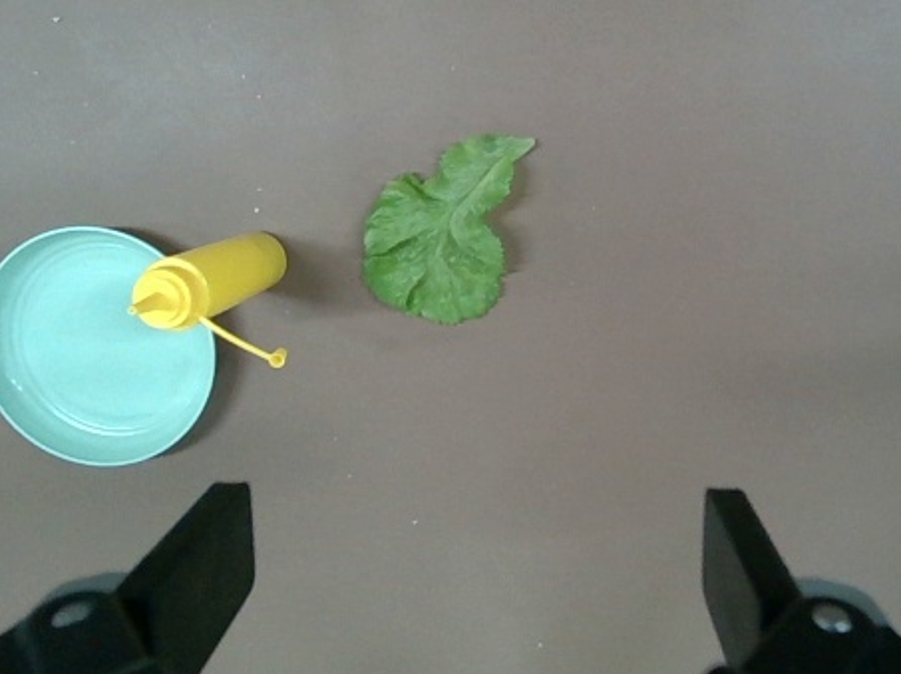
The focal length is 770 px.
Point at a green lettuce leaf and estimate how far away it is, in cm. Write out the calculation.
Position in the image: (442, 233)
Edges: (420, 316), (458, 141)
Size in pixels = √((458 − 420)² + (316 − 141)²) = 179 px
True size ≈ 14.1 cm
Depth = focal length × true size ÷ size in pixels = 770 × 14.1 ÷ 179 = 60.7 cm
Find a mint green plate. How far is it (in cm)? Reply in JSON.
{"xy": [84, 352], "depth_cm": 63.3}
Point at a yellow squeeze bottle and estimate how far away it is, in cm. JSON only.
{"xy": [213, 279], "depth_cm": 49.6}
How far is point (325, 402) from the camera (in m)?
0.634
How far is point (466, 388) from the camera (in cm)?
62.5
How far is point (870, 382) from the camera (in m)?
0.605
